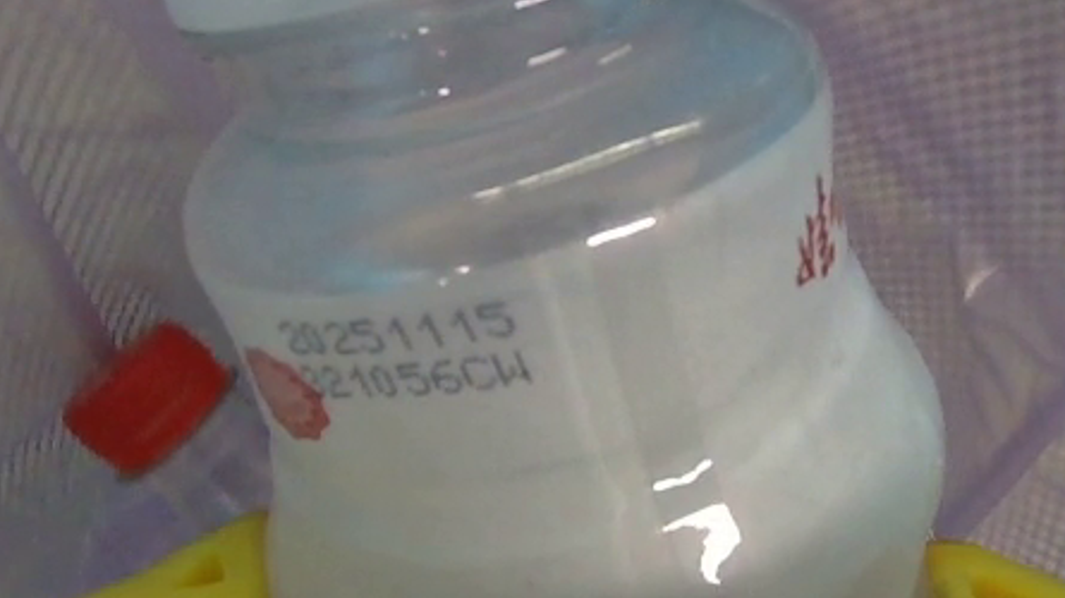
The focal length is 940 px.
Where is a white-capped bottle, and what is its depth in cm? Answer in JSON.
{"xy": [601, 403], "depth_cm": 5.7}
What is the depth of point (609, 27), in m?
0.06
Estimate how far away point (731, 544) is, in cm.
6.0
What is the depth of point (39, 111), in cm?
15.2
